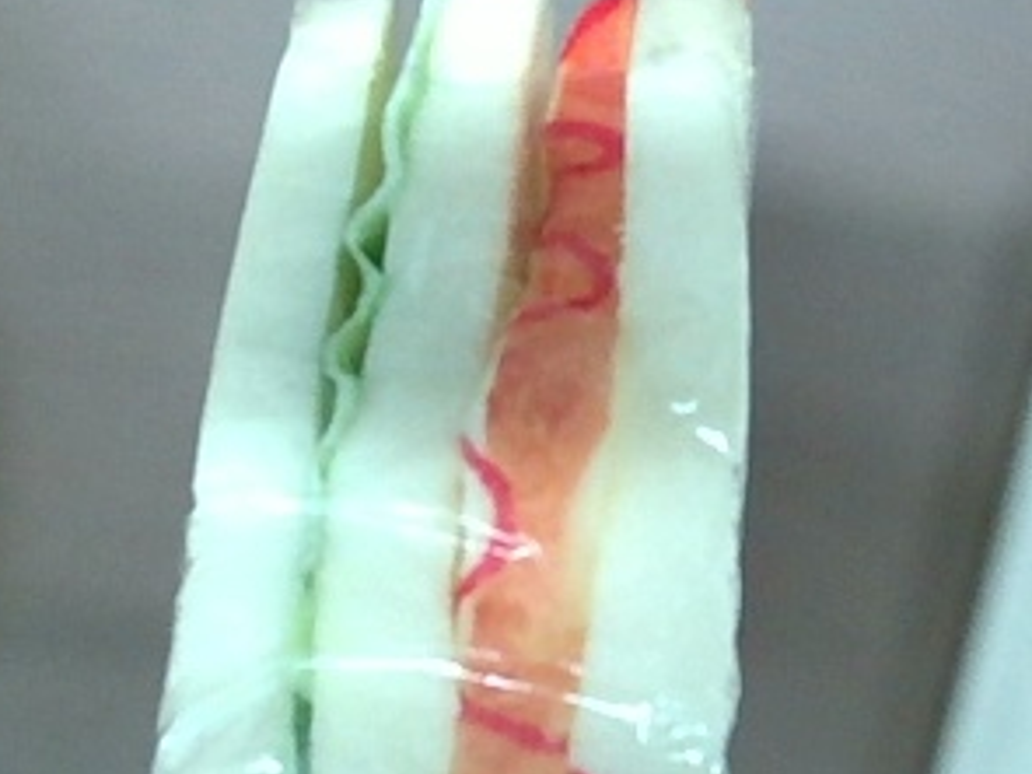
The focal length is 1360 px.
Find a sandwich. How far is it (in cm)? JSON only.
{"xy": [449, 698], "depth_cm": 10.5}
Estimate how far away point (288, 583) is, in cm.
11.0
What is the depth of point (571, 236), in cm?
12.5
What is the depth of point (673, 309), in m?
0.120
